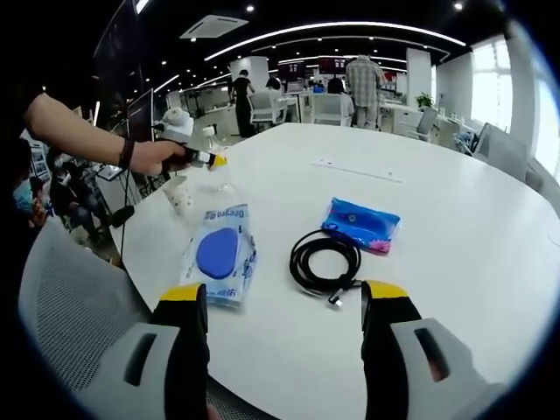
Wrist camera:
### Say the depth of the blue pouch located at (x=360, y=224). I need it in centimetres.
30.0

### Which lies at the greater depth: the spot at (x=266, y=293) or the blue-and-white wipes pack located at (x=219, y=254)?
blue-and-white wipes pack located at (x=219, y=254)

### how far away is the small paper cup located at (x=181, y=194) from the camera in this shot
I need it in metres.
0.389

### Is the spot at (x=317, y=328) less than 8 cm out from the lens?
no

